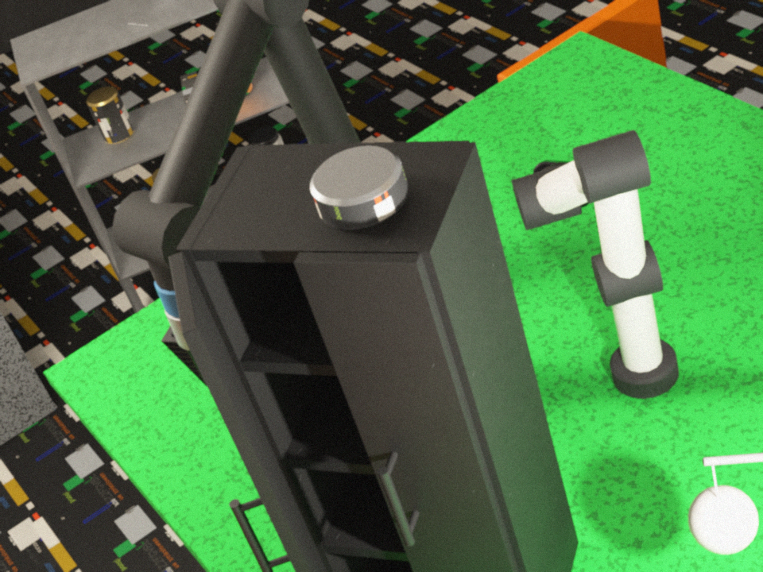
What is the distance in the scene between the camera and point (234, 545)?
1.80 meters

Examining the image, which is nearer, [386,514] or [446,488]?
[446,488]

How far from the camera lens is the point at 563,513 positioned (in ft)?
5.25

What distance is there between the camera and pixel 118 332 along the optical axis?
2201mm

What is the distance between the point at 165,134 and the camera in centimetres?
310.4

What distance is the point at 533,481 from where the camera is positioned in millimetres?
1487

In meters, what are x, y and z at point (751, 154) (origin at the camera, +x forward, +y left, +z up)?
(2.134, -0.568, 0.202)

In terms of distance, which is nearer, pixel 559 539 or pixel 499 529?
pixel 499 529

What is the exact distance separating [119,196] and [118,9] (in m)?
1.06

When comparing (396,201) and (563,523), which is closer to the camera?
(396,201)

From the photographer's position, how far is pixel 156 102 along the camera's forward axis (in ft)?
10.56

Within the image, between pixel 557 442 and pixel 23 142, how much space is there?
2977 mm

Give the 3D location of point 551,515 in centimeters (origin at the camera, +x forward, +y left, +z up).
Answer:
(155.6, -19.1, -25.7)

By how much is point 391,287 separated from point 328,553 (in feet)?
1.57

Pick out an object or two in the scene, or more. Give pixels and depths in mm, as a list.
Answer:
- can [359,187]: 1222 mm

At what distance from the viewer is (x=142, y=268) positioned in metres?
3.22

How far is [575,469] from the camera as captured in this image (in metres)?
1.75

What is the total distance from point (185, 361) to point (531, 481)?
0.56 meters
